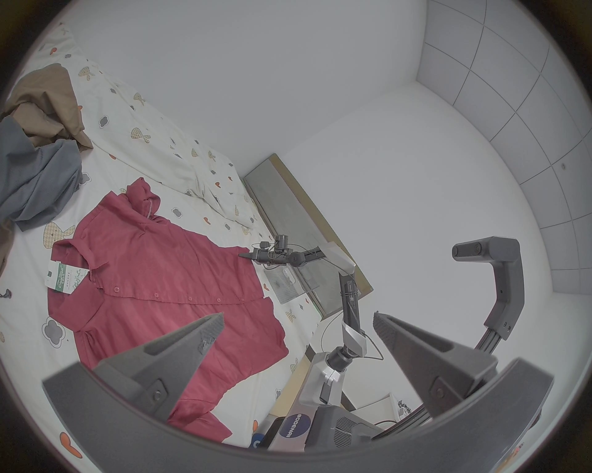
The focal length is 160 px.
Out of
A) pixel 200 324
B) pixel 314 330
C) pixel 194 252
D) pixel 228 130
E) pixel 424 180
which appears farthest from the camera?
pixel 424 180

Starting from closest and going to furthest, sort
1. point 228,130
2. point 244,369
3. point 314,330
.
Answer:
1. point 244,369
2. point 314,330
3. point 228,130

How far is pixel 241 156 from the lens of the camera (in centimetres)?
127.5

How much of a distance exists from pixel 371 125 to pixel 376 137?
17.5 centimetres

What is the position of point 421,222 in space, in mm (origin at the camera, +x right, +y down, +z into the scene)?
(1015, -116, 1093)

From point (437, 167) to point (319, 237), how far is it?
1.286 metres

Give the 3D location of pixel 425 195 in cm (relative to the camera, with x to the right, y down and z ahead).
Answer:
(109.6, -35.1, 110.3)

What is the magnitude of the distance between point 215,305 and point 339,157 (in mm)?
1504

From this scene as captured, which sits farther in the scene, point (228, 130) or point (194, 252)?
point (228, 130)

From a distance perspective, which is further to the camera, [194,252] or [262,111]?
[262,111]

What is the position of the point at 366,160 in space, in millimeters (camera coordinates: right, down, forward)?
(646, -697, 1305)

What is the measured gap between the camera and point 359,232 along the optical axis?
124.9cm

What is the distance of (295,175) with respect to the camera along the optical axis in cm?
149.4

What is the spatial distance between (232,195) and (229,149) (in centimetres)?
54.1

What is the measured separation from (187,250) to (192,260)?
0.116ft

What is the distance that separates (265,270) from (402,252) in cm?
104.4

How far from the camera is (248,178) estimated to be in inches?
59.86

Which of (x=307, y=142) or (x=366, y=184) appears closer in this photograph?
(x=366, y=184)

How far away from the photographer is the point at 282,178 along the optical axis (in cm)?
139.3

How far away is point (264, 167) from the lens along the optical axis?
147.3cm

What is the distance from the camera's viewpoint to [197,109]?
70.5cm

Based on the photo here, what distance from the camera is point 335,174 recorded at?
1.380 meters

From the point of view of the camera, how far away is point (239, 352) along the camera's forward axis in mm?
369
